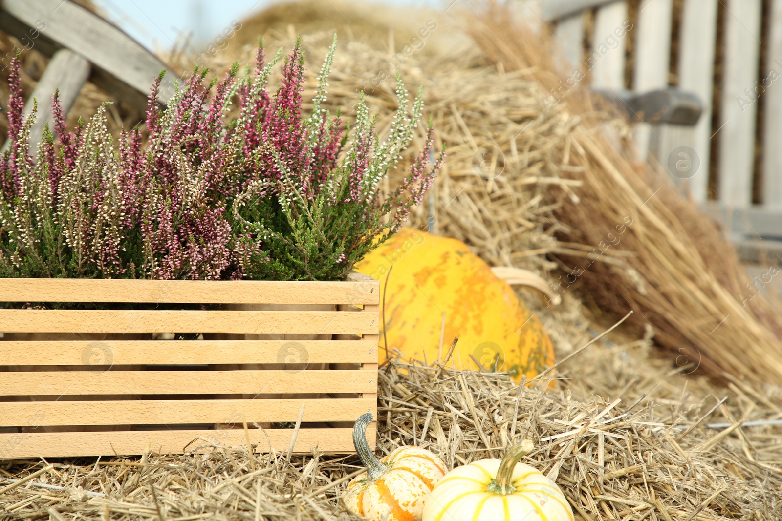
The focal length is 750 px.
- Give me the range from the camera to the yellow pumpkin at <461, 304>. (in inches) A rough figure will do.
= 37
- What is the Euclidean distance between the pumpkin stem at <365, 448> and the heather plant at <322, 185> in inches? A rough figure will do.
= 10
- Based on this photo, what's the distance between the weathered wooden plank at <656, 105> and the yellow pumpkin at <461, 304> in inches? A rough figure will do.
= 24
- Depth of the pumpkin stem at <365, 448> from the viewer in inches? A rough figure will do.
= 27
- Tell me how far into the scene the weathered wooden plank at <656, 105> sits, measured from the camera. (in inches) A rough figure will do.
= 51
